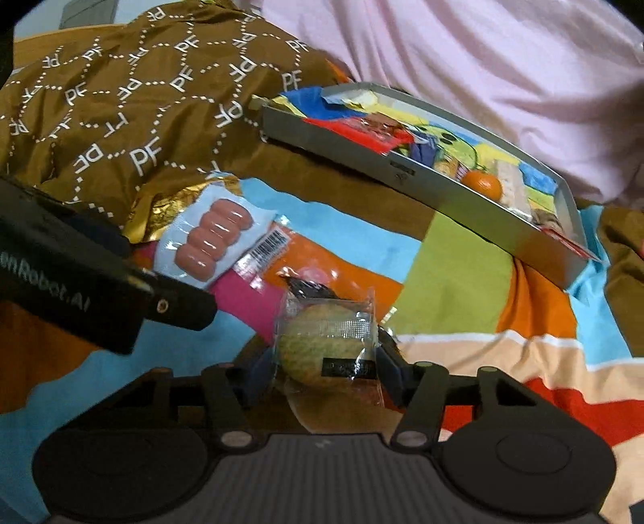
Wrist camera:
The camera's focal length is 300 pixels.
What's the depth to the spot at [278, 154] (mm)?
291 millimetres or so.
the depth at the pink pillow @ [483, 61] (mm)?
Looks like 307 millimetres.
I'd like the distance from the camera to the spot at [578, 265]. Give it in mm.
174 millimetres.
